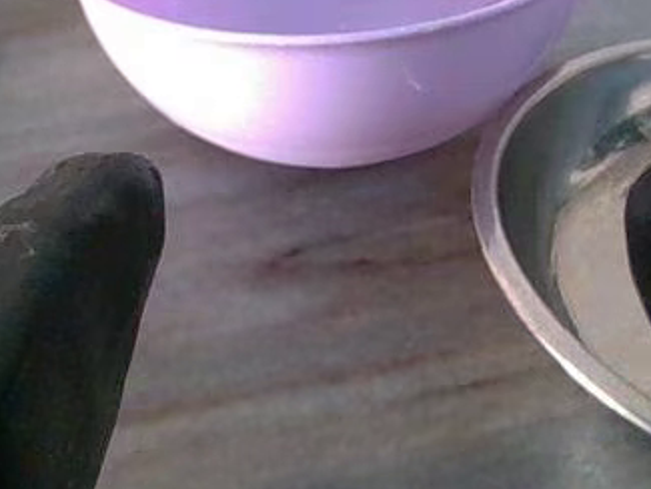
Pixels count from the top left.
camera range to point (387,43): 15.3 centimetres
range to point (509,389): 16.6 centimetres
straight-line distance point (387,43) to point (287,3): 10.7 centimetres
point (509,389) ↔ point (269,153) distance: 7.5 centimetres
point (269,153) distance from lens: 19.0 centimetres
